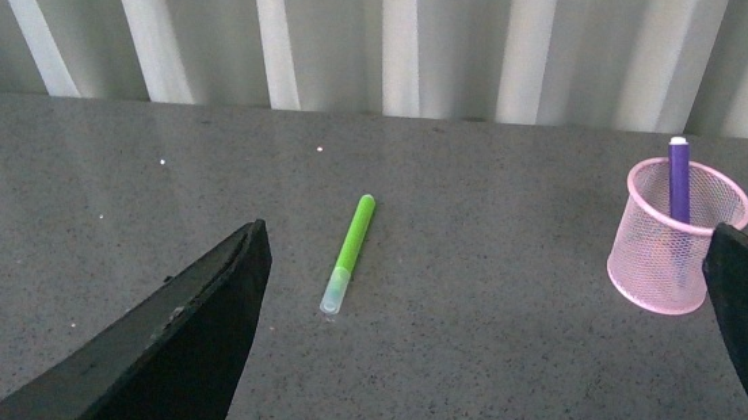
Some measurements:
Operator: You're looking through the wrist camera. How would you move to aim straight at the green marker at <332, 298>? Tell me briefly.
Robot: Translate 8.7cm left and 25.7cm down.
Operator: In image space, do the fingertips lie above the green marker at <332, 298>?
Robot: Yes.
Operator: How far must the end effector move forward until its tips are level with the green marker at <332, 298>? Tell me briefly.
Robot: About 22.4cm along the axis.
